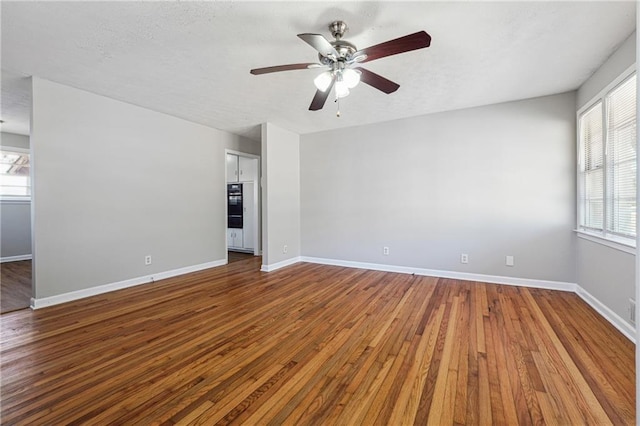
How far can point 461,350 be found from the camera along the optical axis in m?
2.09

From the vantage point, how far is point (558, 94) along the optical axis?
11.3ft

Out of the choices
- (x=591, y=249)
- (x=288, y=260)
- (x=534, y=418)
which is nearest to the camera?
(x=534, y=418)

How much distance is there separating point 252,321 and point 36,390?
4.75 ft

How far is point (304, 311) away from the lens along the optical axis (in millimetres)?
2865

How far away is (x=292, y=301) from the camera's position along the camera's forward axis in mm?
3160

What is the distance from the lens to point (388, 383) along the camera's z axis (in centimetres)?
171

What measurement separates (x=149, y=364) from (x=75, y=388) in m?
0.39

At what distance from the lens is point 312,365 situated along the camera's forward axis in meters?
1.91

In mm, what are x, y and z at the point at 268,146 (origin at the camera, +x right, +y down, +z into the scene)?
(-874, -1128, 4613)

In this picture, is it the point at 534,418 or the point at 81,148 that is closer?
the point at 534,418

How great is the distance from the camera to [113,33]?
214 centimetres

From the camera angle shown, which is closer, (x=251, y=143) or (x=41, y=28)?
(x=41, y=28)

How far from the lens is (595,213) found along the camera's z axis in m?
3.01

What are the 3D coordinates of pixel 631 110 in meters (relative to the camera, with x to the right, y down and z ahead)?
(2.69, -0.89, 2.35)

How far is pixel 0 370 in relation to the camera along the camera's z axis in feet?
6.06

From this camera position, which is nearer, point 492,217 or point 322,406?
point 322,406

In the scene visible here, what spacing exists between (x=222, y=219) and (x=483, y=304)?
4294 mm

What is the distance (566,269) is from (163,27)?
5026mm

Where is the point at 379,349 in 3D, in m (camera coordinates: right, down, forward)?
(0.46, 1.06, 2.12)

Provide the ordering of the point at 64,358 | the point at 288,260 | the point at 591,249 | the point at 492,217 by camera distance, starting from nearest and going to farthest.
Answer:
the point at 64,358
the point at 591,249
the point at 492,217
the point at 288,260

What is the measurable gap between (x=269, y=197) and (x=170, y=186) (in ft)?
5.01

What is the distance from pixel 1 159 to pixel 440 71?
786 cm
